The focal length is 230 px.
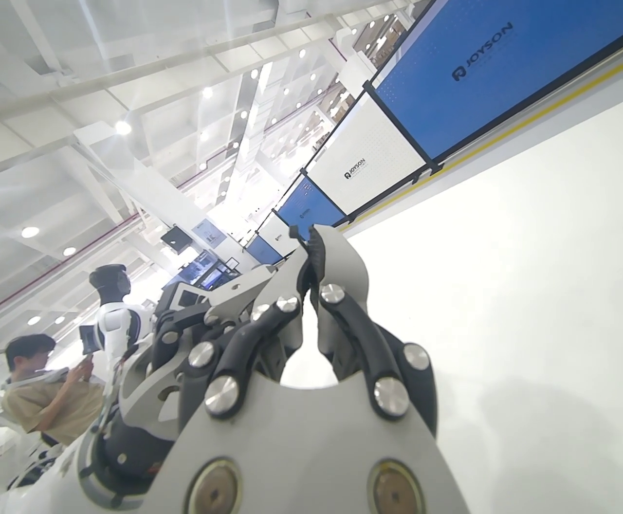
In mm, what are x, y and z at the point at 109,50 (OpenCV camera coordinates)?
(-4699, -4444, 4879)

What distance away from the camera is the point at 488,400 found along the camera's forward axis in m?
0.158

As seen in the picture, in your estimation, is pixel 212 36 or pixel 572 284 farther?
pixel 212 36

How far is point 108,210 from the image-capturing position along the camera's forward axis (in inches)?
250.31

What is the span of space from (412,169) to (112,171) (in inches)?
245.60

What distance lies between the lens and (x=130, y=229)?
6616 mm

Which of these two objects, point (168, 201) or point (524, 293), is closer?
point (524, 293)

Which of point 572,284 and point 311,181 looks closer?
point 572,284

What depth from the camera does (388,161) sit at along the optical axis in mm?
2485

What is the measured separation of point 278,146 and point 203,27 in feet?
11.562

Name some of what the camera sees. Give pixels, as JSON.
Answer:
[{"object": "zip tie", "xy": [294, 231]}]

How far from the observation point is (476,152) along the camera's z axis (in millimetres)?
1843

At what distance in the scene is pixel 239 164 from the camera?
7785 millimetres

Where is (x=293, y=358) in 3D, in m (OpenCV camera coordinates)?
(-0.041, 0.215, 0.416)

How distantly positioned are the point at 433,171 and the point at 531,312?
98.55 inches

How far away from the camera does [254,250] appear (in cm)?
542.0

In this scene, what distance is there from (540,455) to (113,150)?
7122 millimetres

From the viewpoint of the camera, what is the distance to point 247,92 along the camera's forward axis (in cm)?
746.0
